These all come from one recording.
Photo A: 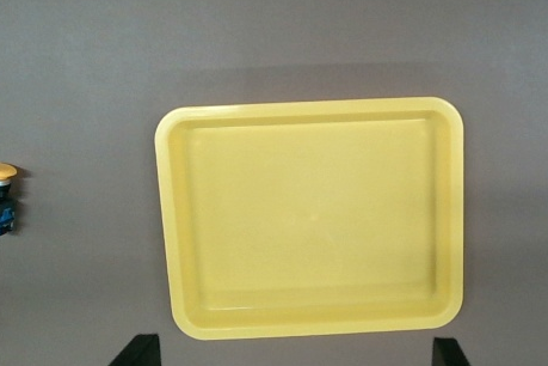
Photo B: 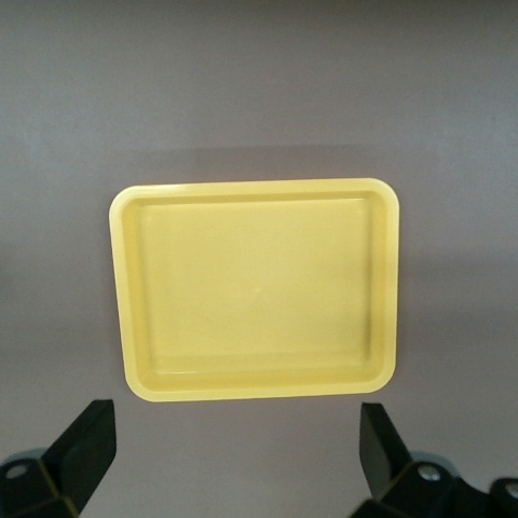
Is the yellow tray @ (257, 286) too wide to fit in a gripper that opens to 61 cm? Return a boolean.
False

